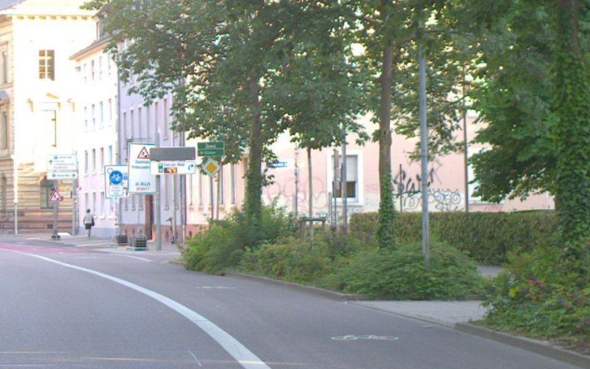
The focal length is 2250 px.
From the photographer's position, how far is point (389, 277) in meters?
39.3

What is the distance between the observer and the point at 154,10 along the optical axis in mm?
57108

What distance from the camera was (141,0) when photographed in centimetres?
5666

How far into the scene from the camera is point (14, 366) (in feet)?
71.6

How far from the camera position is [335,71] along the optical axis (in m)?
49.7

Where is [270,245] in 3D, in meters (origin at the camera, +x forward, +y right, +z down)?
(54.48, -0.60, 1.47)

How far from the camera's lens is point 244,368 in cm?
2141

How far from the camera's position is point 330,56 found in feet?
141

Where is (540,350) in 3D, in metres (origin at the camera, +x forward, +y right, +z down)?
(24.79, 2.69, 1.81)

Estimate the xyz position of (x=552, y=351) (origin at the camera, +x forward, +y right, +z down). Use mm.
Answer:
(24590, 2787, 1797)

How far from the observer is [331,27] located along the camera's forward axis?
4096 centimetres

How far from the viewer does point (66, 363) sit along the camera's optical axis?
72.8ft
